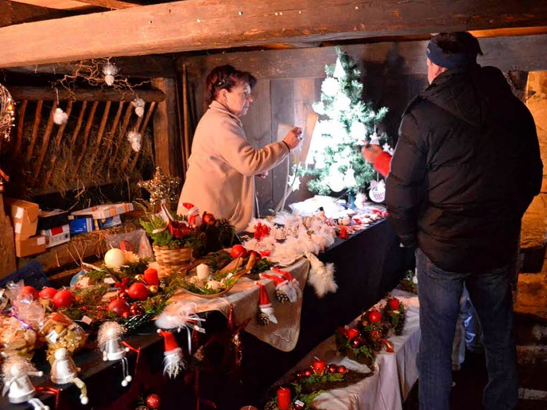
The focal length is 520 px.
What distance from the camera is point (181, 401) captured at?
6.07ft

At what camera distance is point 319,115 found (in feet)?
15.3

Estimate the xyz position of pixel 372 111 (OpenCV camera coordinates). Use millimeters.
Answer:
(723, -684, 3852)

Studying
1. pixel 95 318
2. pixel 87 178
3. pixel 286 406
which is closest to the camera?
pixel 95 318

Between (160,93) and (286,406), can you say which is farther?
(160,93)

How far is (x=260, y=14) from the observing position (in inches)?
81.0

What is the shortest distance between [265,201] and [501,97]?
3.21 m

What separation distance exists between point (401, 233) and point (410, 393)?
1.39 m

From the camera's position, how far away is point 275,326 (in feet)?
7.49

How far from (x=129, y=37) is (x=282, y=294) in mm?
1401

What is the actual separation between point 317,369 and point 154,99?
3.08 m

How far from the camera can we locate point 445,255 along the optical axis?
2041 mm

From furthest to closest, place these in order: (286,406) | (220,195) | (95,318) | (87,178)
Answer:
(87,178) → (220,195) → (286,406) → (95,318)

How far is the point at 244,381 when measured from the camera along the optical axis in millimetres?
2238

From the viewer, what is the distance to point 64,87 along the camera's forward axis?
13.0 feet

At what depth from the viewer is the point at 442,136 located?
6.29 feet

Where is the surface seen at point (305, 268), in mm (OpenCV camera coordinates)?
(154, 302, 2504)

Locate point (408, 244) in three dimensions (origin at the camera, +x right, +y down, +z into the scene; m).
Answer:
(0.56, 0.17, 2.19)

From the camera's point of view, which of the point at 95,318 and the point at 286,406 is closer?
the point at 95,318

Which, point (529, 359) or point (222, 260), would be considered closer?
point (222, 260)

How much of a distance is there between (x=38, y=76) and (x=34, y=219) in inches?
45.2

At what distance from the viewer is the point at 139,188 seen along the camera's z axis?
5.14 metres

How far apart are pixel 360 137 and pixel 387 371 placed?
1.74 meters
